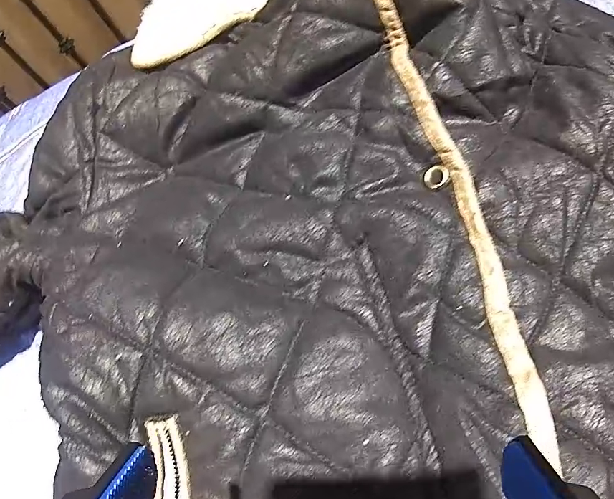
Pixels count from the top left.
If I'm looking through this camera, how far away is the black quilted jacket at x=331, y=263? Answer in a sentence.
From where the picture was taken, the black quilted jacket at x=331, y=263 is about 234 millimeters away.
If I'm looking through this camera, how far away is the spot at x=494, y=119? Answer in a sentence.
From where the picture was taken, the spot at x=494, y=119 is about 259 millimeters away.
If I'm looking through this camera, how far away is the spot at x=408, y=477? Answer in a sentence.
From where the picture was taken, the spot at x=408, y=477 is about 167 millimeters away.
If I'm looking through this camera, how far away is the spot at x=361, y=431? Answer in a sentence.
From where the picture was taken, the spot at x=361, y=431 is about 182 millimeters away.
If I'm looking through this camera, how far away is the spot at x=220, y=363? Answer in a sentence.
From where the picture was taken, the spot at x=220, y=363 is about 209 millimeters away.
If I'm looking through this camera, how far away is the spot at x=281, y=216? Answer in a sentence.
From where the picture was taken, the spot at x=281, y=216 is about 254 millimeters away.
